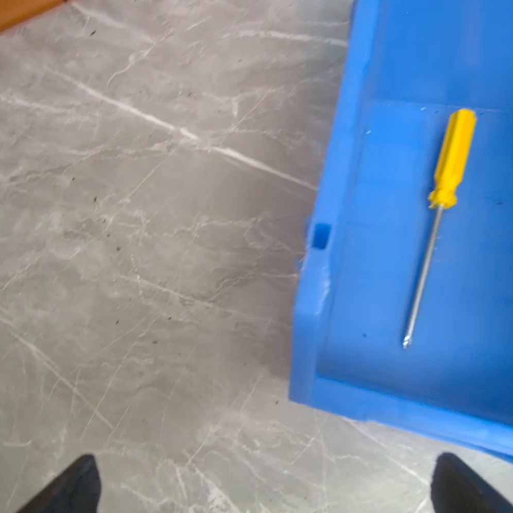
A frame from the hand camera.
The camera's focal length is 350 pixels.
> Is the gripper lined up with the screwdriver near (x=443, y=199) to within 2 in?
no
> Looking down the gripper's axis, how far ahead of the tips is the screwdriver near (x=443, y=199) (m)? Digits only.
0.18
